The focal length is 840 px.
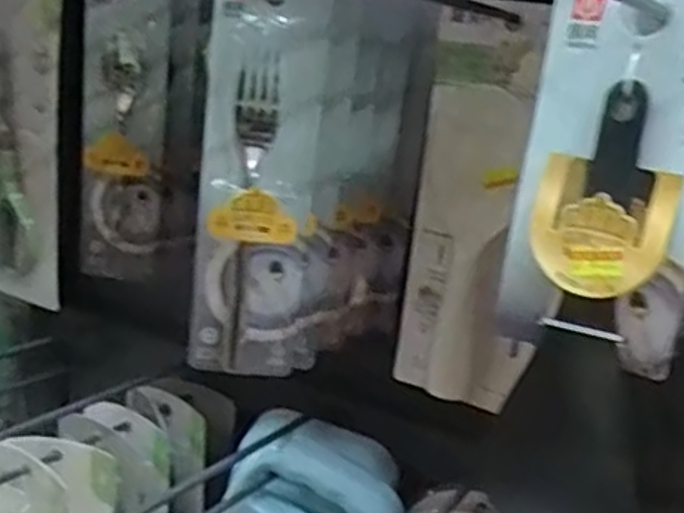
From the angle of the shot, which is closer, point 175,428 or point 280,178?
point 280,178

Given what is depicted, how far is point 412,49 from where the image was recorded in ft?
1.846

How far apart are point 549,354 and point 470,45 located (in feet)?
0.763

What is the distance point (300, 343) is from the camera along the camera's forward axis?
535 mm

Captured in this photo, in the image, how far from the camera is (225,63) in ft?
1.525

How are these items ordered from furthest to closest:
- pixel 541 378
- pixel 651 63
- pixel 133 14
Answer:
pixel 133 14 > pixel 541 378 > pixel 651 63

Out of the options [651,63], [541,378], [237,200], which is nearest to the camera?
[651,63]

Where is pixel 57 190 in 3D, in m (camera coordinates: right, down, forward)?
(-0.231, -0.054, 0.674)

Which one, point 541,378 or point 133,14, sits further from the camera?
point 133,14

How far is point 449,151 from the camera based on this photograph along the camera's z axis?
1.716ft

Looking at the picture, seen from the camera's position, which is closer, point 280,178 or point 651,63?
point 651,63

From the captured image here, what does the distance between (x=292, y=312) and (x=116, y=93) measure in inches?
9.24

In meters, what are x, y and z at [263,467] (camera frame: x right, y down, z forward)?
(-0.057, 0.151, 0.600)

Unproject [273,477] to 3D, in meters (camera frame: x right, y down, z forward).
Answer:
(-0.050, 0.162, 0.611)

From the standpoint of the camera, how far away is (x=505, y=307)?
0.389 meters

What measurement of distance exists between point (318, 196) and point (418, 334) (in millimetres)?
150

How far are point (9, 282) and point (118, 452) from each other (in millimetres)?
178

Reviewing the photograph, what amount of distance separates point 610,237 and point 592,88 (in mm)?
62

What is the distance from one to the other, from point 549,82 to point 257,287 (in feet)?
0.732

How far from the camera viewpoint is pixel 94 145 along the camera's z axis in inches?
24.75

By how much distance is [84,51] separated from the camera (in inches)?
25.22

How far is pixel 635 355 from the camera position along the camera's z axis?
35.7 centimetres

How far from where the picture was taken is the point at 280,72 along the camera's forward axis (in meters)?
0.469
